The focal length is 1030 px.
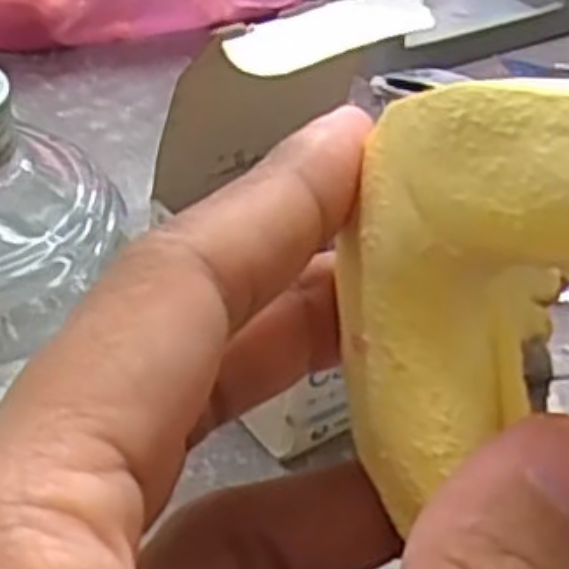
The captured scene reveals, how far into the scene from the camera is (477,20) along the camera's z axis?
1.307 ft

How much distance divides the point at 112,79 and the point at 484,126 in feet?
0.820

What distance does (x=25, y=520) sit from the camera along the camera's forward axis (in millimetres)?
90

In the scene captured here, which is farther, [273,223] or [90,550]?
[273,223]

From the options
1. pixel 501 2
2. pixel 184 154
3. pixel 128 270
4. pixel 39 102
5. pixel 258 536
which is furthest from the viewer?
pixel 501 2

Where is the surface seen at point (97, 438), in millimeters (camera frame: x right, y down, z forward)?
(-18, 15, 99)

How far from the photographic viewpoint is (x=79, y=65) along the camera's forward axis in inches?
13.68

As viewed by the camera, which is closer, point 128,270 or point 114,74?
point 128,270

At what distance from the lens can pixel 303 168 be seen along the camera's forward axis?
0.128 m

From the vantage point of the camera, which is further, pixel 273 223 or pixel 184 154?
pixel 184 154

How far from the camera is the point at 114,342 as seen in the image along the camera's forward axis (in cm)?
10.5

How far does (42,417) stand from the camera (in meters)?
0.098

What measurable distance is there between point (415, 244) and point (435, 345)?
0.014m

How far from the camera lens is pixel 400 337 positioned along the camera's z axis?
13.1 centimetres

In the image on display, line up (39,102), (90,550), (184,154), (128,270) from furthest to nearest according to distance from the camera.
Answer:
(39,102), (184,154), (128,270), (90,550)

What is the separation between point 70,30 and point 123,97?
40 millimetres

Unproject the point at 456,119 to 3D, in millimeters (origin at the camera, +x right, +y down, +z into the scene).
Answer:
(18, -18, 113)

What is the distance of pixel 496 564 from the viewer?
10.8 centimetres

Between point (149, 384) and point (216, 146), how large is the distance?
5.08 inches

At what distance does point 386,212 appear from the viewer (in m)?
0.128

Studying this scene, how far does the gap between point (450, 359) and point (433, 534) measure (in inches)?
0.99

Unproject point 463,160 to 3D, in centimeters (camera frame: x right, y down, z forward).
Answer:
(1.9, -1.3, 11.3)
